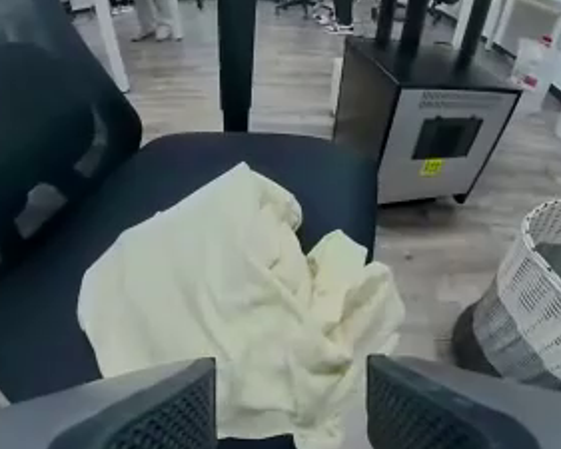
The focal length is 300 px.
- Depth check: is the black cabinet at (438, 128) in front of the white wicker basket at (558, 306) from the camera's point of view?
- no
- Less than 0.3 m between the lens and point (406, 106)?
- no
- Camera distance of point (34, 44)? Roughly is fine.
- 0.39 m
